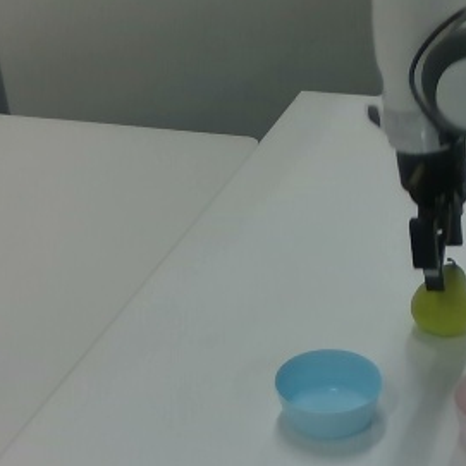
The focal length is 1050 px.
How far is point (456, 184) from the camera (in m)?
1.121
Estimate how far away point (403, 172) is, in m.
1.131
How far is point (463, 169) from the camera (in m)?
1.119
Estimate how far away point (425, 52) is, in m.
1.021
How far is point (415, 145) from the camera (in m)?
1.086
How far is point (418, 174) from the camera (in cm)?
111.5
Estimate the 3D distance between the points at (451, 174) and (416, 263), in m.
0.102
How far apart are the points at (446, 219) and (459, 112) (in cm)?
21.6
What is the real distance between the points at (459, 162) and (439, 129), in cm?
5.6
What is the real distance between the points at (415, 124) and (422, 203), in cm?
9.7
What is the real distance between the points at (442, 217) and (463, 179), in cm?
4.7
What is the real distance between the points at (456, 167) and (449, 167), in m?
0.009
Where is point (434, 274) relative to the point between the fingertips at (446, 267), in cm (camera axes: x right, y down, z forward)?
-2.4, 1.3, -5.4
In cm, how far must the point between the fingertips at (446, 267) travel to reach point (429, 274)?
6.3
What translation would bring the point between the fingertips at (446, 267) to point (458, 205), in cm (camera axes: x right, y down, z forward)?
0.7, -6.6, -3.6
